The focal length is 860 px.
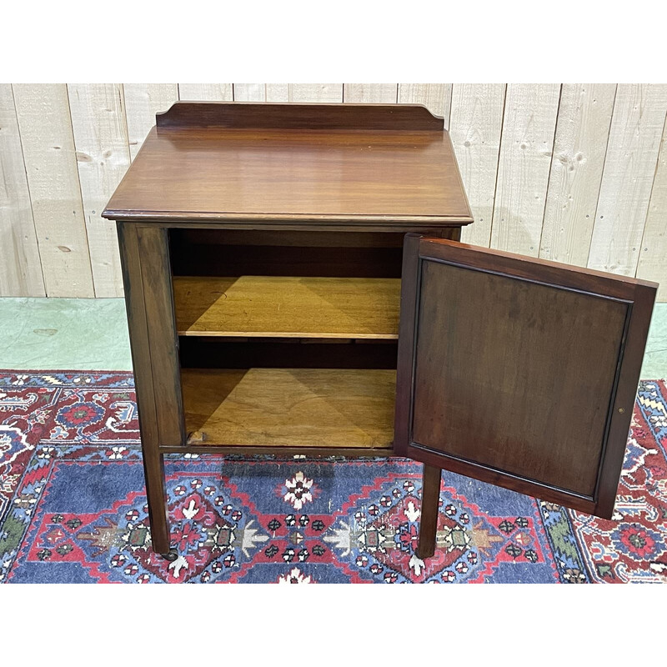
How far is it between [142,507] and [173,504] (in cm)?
8

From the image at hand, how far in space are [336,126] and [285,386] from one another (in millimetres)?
680

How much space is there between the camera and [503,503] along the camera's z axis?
2336mm

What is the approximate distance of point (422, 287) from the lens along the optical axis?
1671mm

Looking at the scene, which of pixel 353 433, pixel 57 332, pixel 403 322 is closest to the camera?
pixel 403 322

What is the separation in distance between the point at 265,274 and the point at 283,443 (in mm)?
428

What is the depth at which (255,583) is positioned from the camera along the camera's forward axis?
2104 millimetres

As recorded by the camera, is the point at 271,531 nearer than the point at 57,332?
Yes

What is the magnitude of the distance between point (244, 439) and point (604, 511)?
0.82 meters

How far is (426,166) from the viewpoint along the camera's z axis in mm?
1963

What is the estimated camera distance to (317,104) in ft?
7.13

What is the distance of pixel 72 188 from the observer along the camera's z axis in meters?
2.90

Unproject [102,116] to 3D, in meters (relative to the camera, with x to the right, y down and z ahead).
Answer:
(-0.75, -0.70, 2.78)

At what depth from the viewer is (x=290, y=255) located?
7.31 ft

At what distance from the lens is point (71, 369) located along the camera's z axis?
283 centimetres

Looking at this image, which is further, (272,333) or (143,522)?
(143,522)

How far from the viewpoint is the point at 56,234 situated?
2996 mm

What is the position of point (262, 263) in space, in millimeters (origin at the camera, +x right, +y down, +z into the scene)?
(-182, -180, 2188)

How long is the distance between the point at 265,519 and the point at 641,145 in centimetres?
170

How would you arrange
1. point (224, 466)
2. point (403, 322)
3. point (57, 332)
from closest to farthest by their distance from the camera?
point (403, 322)
point (224, 466)
point (57, 332)

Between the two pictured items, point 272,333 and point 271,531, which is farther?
point 271,531

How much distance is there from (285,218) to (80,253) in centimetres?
158

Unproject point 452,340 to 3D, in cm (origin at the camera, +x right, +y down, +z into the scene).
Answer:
(24, 1, 170)
